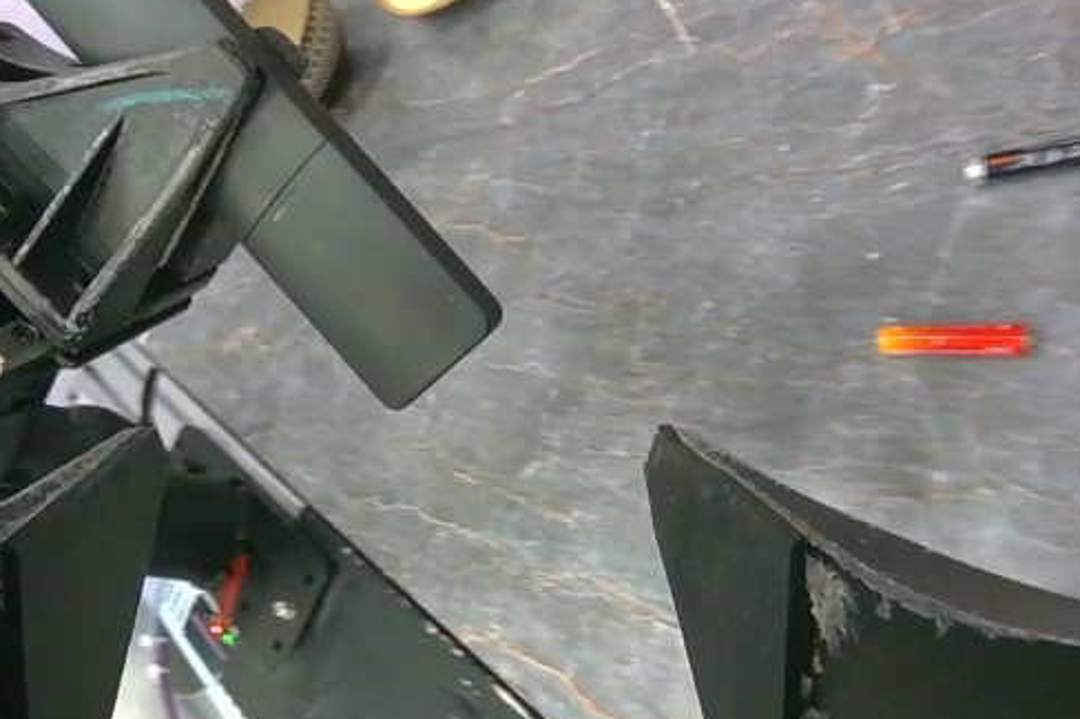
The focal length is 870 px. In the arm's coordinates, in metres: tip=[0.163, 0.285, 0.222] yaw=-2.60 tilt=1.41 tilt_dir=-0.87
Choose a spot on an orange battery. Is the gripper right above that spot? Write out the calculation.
Orange battery: at (972, 339)
Where the gripper would land: (857, 595)
Offset right in the image ≈ 0.056 m
Offset up in the image ≈ 0.070 m
Image right, in the arm's axes = (cos(yaw), sin(yaw)) = (cos(-2.60), sin(-2.60)) = (-0.857, -0.516)
Image up, in the arm's axes = (-sin(yaw), cos(yaw)) = (0.516, -0.857)
Move = offset right · image right + offset up · image up = 0.056 · (-0.857, -0.516) + 0.070 · (0.516, -0.857) = (-0.012, -0.089) m
Target = tip + move = (0.163, 0.285) + (-0.012, -0.089) = (0.151, 0.196) m
Distance to move = √((-0.012)² + (-0.089)²) = 0.090 m
Lined up (within 0.02 m)? 0.090 ≥ 0.02, so no
